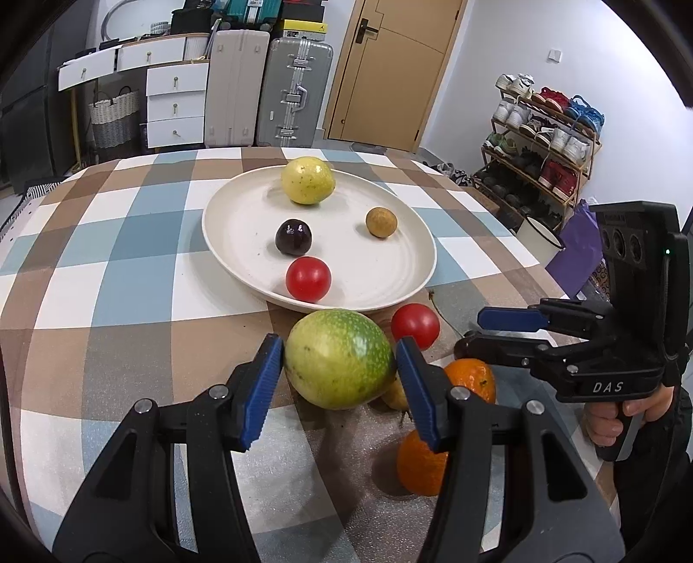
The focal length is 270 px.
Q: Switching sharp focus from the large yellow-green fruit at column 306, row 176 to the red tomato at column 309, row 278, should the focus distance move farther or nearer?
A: nearer
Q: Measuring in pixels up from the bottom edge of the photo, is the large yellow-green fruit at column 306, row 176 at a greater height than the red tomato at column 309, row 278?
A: yes
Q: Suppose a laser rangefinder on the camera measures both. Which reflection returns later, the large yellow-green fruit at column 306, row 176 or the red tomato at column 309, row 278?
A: the large yellow-green fruit
